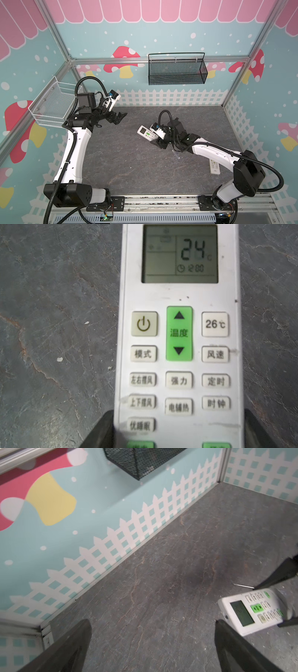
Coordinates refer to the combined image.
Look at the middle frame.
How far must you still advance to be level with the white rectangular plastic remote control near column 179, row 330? The gripper's remaining advance to be level with the white rectangular plastic remote control near column 179, row 330 is 0.5 inches.
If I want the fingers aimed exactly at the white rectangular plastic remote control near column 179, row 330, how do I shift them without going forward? The end effector points straight at the white rectangular plastic remote control near column 179, row 330 after shifting 0.1 inches to the right and 1.6 inches up.
